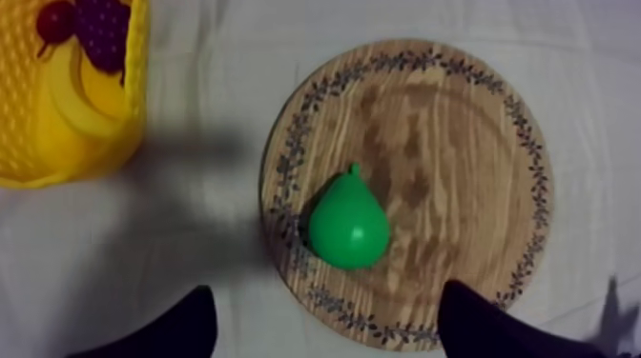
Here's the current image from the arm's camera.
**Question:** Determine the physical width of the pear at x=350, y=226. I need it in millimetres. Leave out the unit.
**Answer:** 75

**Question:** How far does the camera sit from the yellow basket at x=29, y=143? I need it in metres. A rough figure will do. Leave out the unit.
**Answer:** 0.31

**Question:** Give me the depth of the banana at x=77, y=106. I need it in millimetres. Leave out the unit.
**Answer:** 316

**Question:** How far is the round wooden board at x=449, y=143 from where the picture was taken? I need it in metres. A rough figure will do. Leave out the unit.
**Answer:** 0.39

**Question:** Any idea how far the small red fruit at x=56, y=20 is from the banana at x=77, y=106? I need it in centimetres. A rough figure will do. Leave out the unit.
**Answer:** 10

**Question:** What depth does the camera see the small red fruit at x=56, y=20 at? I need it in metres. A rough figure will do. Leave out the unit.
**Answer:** 0.29

